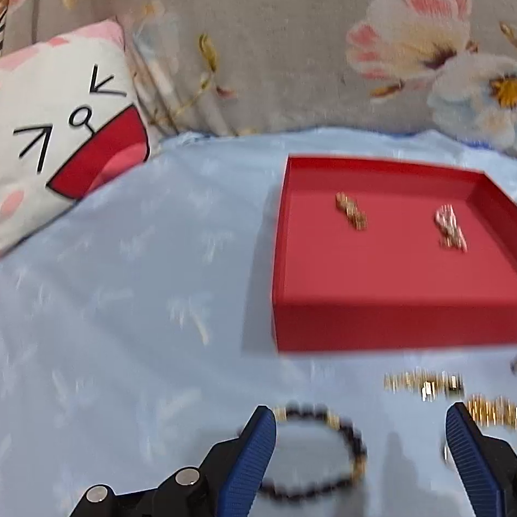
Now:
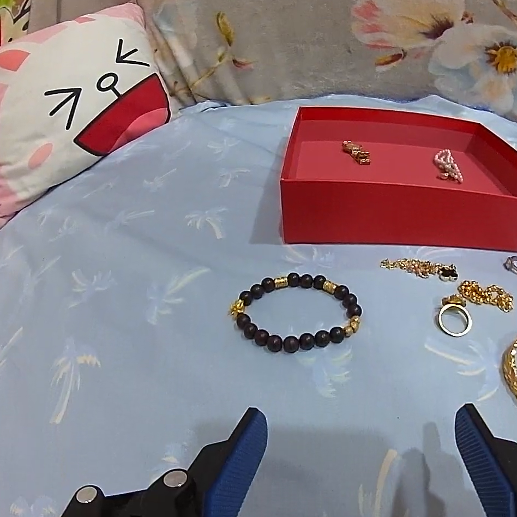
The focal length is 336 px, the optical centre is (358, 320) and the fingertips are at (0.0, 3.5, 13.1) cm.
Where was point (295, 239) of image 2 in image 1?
[290, 348]
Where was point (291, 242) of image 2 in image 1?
[285, 350]
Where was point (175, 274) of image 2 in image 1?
[163, 394]
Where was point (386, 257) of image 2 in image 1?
[389, 371]
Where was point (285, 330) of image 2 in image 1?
[289, 477]
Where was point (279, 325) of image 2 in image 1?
[282, 471]
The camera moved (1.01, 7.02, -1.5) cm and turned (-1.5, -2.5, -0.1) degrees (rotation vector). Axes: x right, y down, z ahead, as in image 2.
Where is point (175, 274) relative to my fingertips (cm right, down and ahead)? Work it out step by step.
In image 1: (163, 394)
Lens distortion: too large to triangulate
Estimated depth ~ 19.7 cm
Right of the camera ~ -12.1 cm
Down from the camera ~ -3.1 cm
From the fingertips = (right, down, depth) - fingertips = (-12.1, -3.1, 19.7) - (0.0, 3.5, 13.1) = (-12.1, -6.6, 6.6) cm
Between the fingers? no
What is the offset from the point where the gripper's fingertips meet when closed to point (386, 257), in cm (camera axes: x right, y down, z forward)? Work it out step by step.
In image 1: (389, 371)
Lens distortion: small
Corrected for the turn = (389, 371) rotated by (1.5, 2.5, 0.1) degrees = (404, 362)
Disparity in y = 362 - 257 = 105 px
Pixels from centre = 362 - 320 = 42 px
Depth = (focal length * move down - pixels from centre * move ahead) / disparity = (336 * 7.02 - 42 * (-1.5)) / 105 = (2358.72 - (-63)) / 105 = 2421.72 / 105 = 23.1 cm
Right of the camera = (x - centre x) * depth / focal length = (386 - 358) * 23.1 / 336 = 1.9 cm
Down from the camera = (y - centre y) * depth / focal length = (257 - 320) * 23.1 / 336 = -4.3 cm
From the fingertips = (right, down, depth) - fingertips = (1.9, -4.3, 23.1) - (0.0, 3.5, 13.1) = (1.9, -7.8, 10.0) cm
Between the fingers? no
